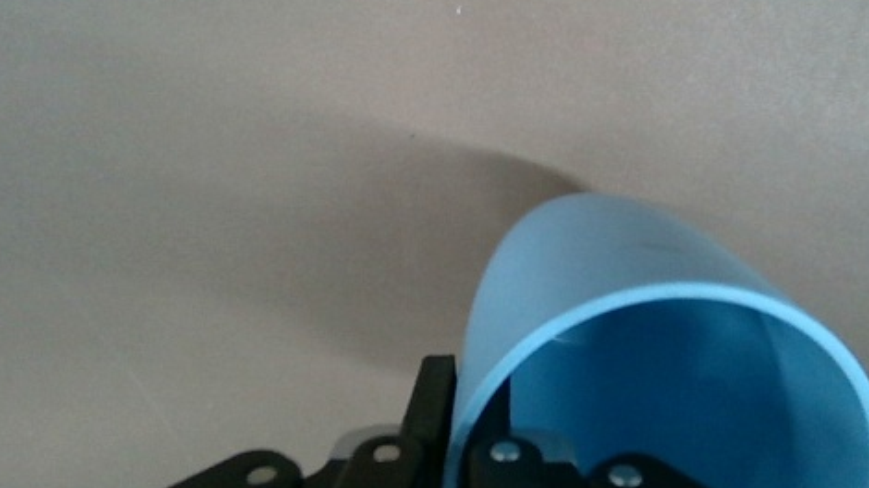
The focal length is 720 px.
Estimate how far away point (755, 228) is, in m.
0.234
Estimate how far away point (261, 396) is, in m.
0.240
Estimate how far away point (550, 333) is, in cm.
12.0
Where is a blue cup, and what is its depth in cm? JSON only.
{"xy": [636, 339], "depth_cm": 21.7}
